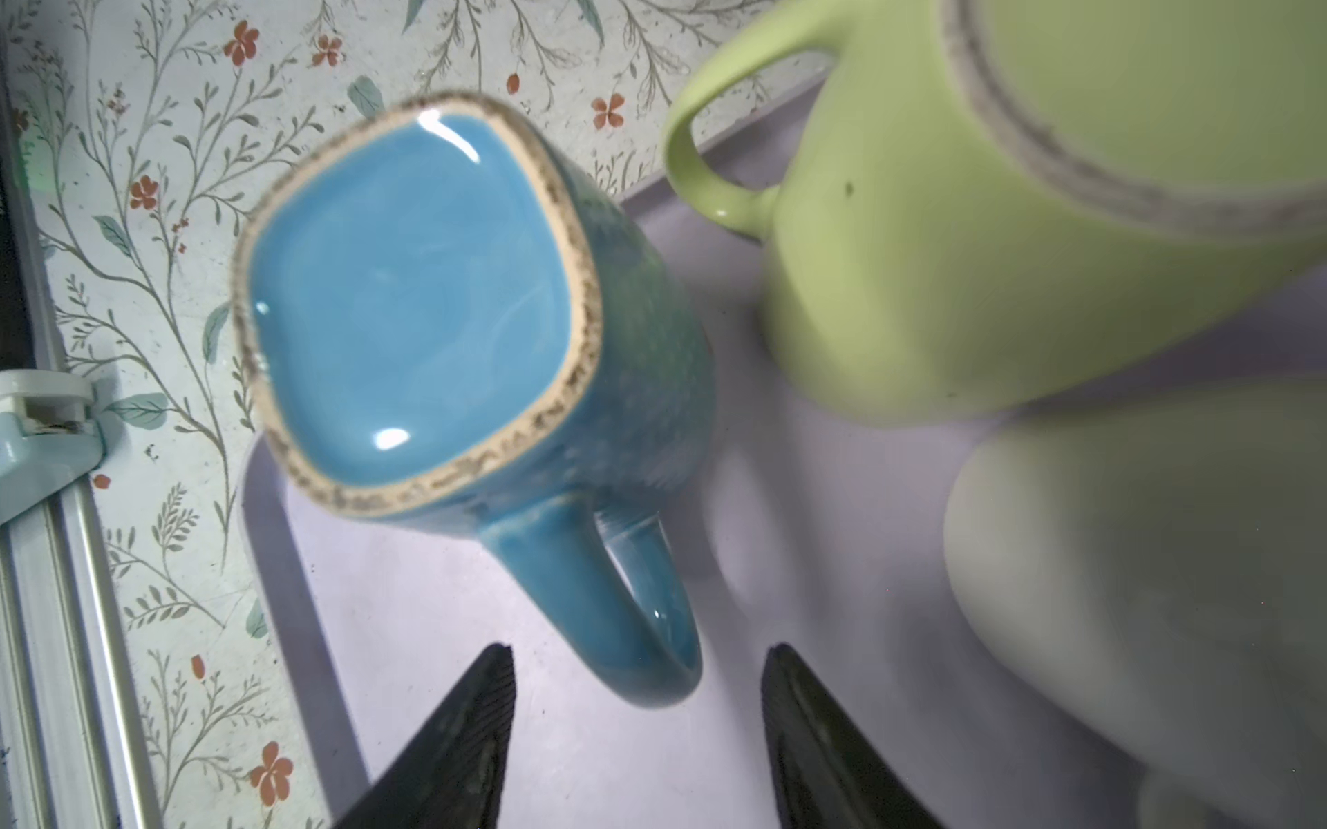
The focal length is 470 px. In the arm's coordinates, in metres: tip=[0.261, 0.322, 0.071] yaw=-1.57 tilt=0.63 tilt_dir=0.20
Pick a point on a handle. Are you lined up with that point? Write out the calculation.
Handle: at (633, 637)
Spot straight below the gripper: (634, 670)
Offset right in the picture ≈ 0.001 m
Offset up in the picture ≈ 0.010 m
Picture right, in the arm's axes = (cos(yaw), sin(yaw)) = (cos(-1.57), sin(-1.57)) = (0.001, -1.000)
Picture up, in the arm's axes = (-sin(yaw), cos(yaw)) = (1.000, 0.001)
Move = offset right × picture right + offset up × picture up = 0.001 × (0.001, -1.000) + 0.010 × (1.000, 0.001) = (0.010, -0.001) m
New position = tip + move = (0.261, 0.322) + (0.010, -0.001) = (0.271, 0.321) m
Length of the move = √(0.010² + (-0.001)²) = 0.010 m
Lined up (within 0.02 m)? 0.010 < 0.02, so yes
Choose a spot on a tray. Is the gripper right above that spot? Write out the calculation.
Tray: at (804, 525)
Spot straight below the gripper: (634, 670)
Offset right in the picture ≈ 0.045 m
Offset up in the picture ≈ 0.022 m
Picture right, in the arm's axes = (cos(yaw), sin(yaw)) = (cos(-1.57), sin(-1.57)) = (0.001, -1.000)
Picture up, in the arm's axes = (-sin(yaw), cos(yaw)) = (1.000, 0.001)
Move = offset right × picture right + offset up × picture up = 0.045 × (0.001, -1.000) + 0.022 × (1.000, 0.001) = (0.022, -0.045) m
New position = tip + move = (0.261, 0.322) + (0.022, -0.045) = (0.283, 0.277) m
Length of the move = √(0.022² + (-0.045)²) = 0.050 m
Lined up (within 0.02 m)? 0.050 ≥ 0.02, so no
